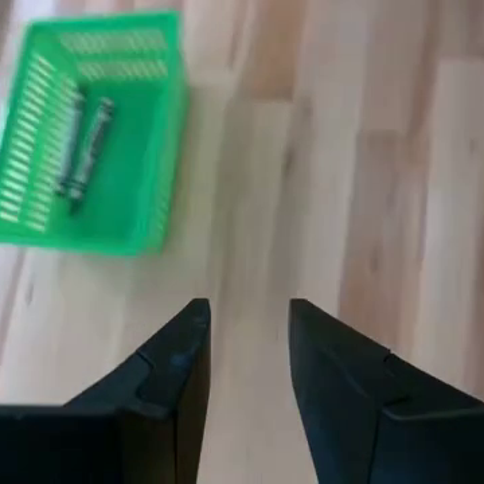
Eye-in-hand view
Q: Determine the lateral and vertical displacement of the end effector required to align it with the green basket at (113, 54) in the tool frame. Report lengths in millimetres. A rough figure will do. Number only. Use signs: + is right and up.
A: -80, 77
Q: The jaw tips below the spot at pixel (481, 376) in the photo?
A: no
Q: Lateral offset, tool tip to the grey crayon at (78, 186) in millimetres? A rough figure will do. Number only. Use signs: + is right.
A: -107
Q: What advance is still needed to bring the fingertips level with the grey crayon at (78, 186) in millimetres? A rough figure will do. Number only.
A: 207
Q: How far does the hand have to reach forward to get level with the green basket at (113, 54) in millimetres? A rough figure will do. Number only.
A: 228
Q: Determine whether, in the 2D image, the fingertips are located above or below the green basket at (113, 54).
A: below
